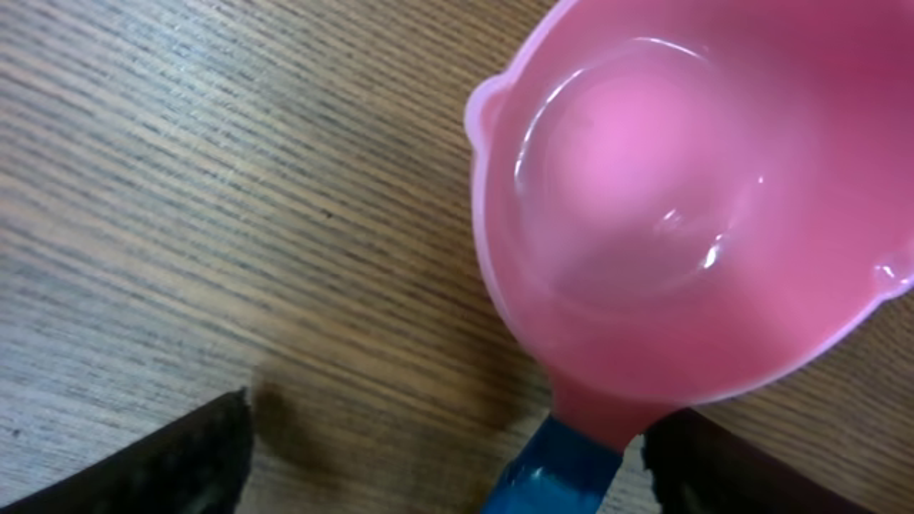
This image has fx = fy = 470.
If each object's y is its pixel distance from the top edge of the image, which is farther from zero, the blue handle seen at (557, 479) or the pink plastic scoop seen at (690, 127)? -> the blue handle
Would a small move of the gripper to the camera's left take it farther from the pink plastic scoop seen at (690, 127)? -> yes
